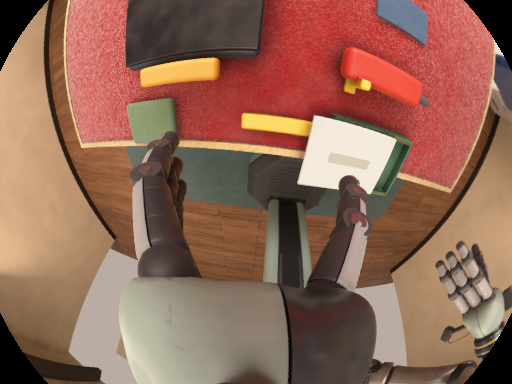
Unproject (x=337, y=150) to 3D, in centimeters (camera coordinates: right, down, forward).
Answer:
(14.5, -7.4, 27.4)

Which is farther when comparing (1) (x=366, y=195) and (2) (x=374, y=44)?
(2) (x=374, y=44)

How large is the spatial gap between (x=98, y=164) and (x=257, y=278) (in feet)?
9.48

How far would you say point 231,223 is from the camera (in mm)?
1726

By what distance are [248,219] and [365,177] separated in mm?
1422

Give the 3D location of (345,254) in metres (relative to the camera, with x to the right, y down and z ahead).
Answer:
(0.041, 0.029, 0.068)

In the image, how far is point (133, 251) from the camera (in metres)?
2.77

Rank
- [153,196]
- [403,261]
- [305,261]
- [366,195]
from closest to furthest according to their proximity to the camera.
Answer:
[153,196], [366,195], [305,261], [403,261]

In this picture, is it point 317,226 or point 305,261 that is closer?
point 305,261

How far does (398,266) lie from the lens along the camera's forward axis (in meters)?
2.18

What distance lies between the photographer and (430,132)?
236 millimetres

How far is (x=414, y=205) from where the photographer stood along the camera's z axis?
1.33m

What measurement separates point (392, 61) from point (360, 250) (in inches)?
13.85

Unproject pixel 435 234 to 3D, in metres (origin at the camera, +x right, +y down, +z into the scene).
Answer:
(2.729, 0.646, 1.493)

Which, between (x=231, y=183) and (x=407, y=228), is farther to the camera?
(x=407, y=228)

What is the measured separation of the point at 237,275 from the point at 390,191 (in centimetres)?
253.1

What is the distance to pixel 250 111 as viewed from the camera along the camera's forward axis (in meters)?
0.29

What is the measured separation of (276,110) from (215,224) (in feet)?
5.37

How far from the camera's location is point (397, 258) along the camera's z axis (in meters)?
2.09

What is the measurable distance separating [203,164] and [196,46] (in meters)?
1.14

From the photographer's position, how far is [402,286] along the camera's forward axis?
6.237 ft

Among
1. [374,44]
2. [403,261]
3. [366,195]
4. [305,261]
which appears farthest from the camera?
[403,261]

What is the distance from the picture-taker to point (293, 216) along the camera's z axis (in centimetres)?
96.8
